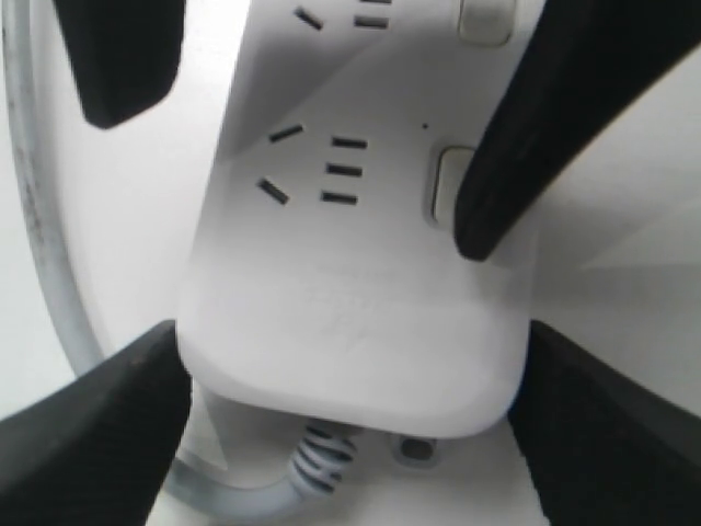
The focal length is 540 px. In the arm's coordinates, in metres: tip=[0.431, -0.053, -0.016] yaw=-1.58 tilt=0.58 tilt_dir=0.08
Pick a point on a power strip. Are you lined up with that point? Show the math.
Power strip: pixel (334, 304)
Going straight down, the gripper lands at: (356, 382)
Error right in the image ~ -0.003 m
Error up in the image ~ 0.015 m
Image right, in the arm's axes = (cos(yaw), sin(yaw)) = (cos(-1.58), sin(-1.58)) = (-0.009, -1.000)
Image up, in the arm's axes = (-sin(yaw), cos(yaw)) = (1.000, -0.009)
Move = error right * image right + error up * image up = -0.003 * (-0.009, -1.000) + 0.015 * (1.000, -0.009) = (0.015, 0.003) m
Goal = tip + move = (0.431, -0.053) + (0.015, 0.003) = (0.446, -0.050) m
Distance to move = sqrt(0.015**2 + 0.003**2) = 0.015 m
Lined up (within 0.02 m)? 0.015 < 0.02, so yes
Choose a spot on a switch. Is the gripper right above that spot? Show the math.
Switch: pixel (487, 21)
Going straight down, the gripper lands at: (356, 382)
Error right in the image ~ 0.029 m
Error up in the image ~ 0.075 m
Image right, in the arm's axes = (cos(yaw), sin(yaw)) = (cos(-1.58), sin(-1.58)) = (-0.009, -1.000)
Image up, in the arm's axes = (-sin(yaw), cos(yaw)) = (1.000, -0.009)
Move = error right * image right + error up * image up = 0.029 * (-0.009, -1.000) + 0.075 * (1.000, -0.009) = (0.075, -0.030) m
Goal = tip + move = (0.431, -0.053) + (0.075, -0.030) = (0.506, -0.083) m
Distance to move = sqrt(0.075**2 + (-0.030)**2) = 0.081 m
Lined up (within 0.02 m)? 0.081 >= 0.02, so no
